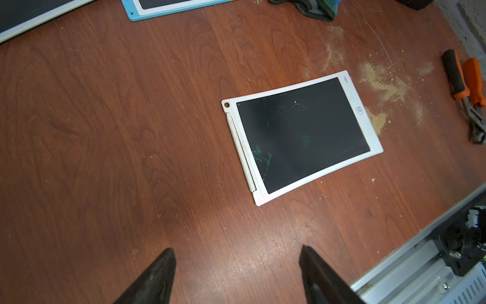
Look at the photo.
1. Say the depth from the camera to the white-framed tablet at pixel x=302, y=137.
about 27.8 centimeters
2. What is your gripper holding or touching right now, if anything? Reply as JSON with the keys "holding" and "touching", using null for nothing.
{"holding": null, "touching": null}
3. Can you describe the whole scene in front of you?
You are looking down at a reddish-brown wood-grain surface with a white-framed, dark-screened tablet lying on it, and parts of other dark-screened panels, one with a blue border, show along the top edge. Pale dust is scattered near the tablet, and a tool with orange and black handles lies at the right edge. Two dark gripper fingers are visible at the bottom, and some grey metallic hardware is in the lower right corner.
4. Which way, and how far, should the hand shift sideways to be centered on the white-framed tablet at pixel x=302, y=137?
10.4 centimeters right
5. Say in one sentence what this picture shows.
A white-framed tablet with a dark screen lies on a reddish-brown wood-grain surface, with other items around the edges of the view.
